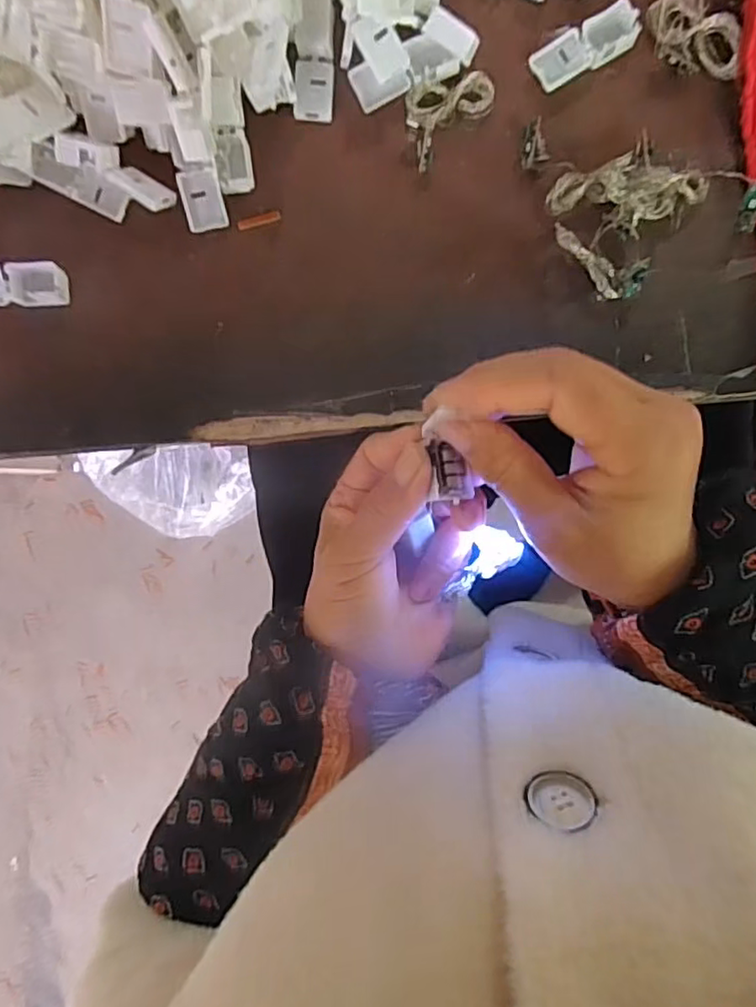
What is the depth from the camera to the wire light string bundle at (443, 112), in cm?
30.9
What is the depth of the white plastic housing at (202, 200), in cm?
31.0
